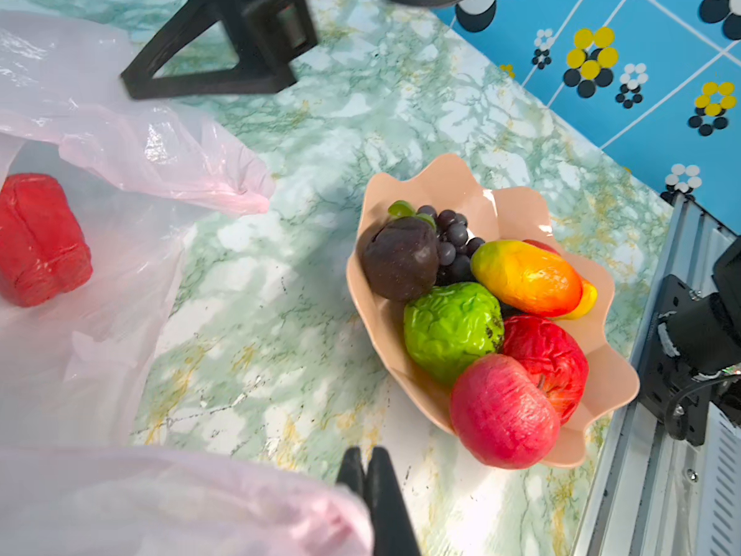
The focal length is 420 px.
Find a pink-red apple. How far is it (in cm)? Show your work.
Position in the image: (501, 413)
Opposite edges: (463, 444), (537, 388)
Size in the image = sqrt((537 - 463)^2 + (444 - 388)^2) = 93 px
Actual size: about 5.2 cm
Distance = focal length * actual size / size in the image = 420 * 5.2 / 93 = 23.5 cm
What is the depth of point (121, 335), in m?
0.28
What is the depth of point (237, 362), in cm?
29.6
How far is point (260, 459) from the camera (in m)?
0.27
